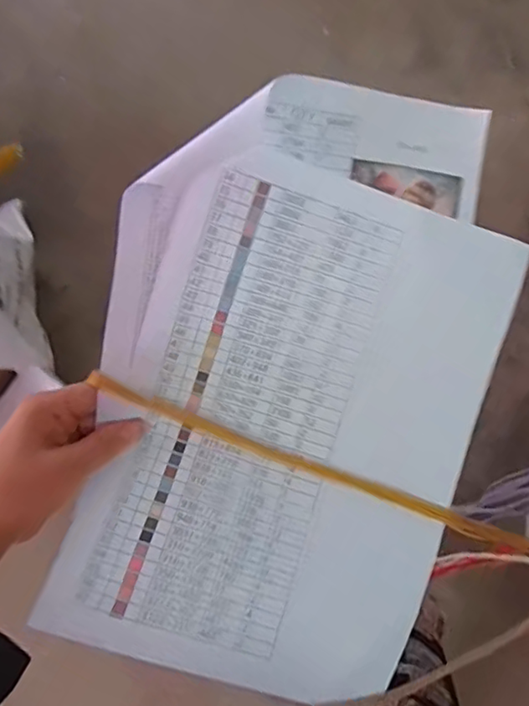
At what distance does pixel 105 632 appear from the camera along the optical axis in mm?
321

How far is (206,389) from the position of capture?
0.361m

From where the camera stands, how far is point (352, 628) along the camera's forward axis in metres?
0.346

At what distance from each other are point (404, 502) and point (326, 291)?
14.0 cm

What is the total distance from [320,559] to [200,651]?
84 millimetres

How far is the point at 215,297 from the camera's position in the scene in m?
0.345

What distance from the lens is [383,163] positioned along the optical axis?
348mm

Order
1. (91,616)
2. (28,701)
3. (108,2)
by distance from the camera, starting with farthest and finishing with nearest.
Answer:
(108,2), (28,701), (91,616)

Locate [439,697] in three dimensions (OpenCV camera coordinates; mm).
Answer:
(173, 339, 570)

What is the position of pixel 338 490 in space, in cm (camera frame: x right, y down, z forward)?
(4.7, 8.5, 36.1)

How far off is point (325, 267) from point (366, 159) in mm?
69

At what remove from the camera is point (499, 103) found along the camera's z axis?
138.2 cm

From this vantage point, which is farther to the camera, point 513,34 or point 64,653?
point 513,34

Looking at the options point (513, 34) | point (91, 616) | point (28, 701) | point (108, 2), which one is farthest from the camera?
point (108, 2)

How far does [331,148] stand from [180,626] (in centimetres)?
28.6

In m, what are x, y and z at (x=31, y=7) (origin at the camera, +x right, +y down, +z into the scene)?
(-0.707, -1.053, 1.833)

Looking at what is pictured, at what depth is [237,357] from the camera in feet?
1.174

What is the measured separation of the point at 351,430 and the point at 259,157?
0.170m

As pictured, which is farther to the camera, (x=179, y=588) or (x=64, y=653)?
(x=64, y=653)

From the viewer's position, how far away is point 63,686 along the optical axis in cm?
104.8

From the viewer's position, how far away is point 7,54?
73.05 inches

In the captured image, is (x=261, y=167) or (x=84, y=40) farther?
(x=84, y=40)

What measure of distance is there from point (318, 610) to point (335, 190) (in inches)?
9.70
